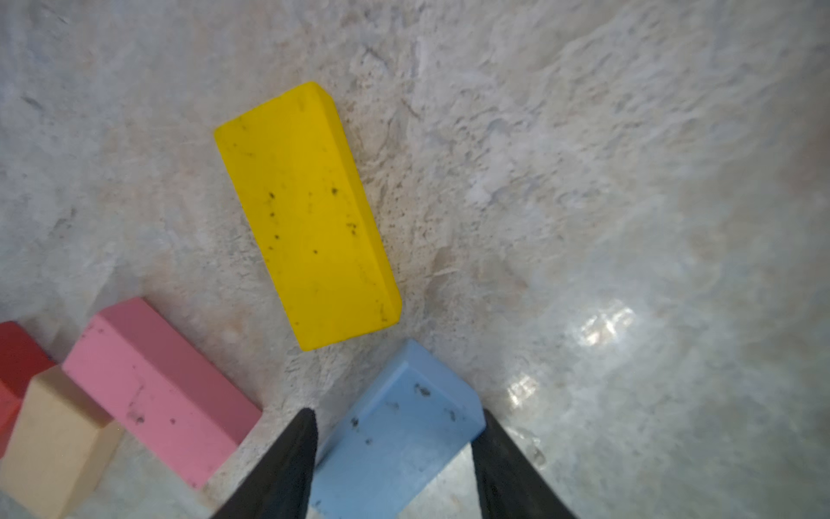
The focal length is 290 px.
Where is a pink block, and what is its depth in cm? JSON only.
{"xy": [156, 390], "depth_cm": 9.4}
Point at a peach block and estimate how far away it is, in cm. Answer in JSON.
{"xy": [55, 440], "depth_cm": 10.6}
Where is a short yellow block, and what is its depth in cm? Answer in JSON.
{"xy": [305, 215], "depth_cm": 7.5}
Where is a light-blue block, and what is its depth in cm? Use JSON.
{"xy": [405, 431], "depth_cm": 8.2}
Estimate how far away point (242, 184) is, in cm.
7.5
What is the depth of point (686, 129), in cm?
7.3
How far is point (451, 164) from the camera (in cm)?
8.2
